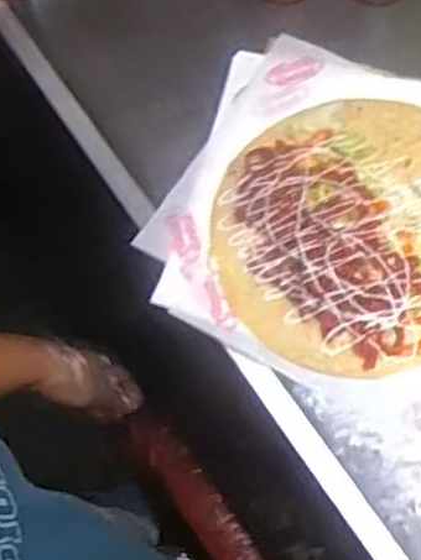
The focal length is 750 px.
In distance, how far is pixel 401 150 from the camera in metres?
0.64

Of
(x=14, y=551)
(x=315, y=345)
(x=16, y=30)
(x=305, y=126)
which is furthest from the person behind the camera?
(x=16, y=30)

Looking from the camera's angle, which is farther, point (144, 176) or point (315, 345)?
point (144, 176)

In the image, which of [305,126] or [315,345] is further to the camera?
[305,126]

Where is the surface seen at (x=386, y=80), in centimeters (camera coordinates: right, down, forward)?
(16.1, -18.1, 67.4)

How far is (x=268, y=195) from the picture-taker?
627 millimetres

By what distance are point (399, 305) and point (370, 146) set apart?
0.504 ft

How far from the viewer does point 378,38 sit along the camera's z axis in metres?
0.70

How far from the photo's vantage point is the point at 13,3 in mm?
769

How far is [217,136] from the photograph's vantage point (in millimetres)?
679

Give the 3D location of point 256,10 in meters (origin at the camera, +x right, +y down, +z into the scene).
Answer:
(0.046, -0.252, 0.720)

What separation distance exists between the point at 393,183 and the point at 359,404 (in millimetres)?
192

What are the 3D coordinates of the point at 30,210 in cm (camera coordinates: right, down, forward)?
(-41.7, -16.2, 189.7)

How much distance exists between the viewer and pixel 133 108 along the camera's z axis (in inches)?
29.13

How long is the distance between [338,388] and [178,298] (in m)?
0.14

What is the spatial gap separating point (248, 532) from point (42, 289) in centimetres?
116.4

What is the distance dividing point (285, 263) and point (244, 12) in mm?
269

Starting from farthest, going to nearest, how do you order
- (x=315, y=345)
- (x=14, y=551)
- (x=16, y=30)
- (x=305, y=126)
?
(x=16, y=30)
(x=305, y=126)
(x=315, y=345)
(x=14, y=551)

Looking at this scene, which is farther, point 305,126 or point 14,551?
point 305,126

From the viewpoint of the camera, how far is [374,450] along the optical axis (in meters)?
0.54

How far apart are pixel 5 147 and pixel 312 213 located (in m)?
1.27

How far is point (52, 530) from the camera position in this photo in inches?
15.02

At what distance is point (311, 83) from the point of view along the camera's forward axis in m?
0.68
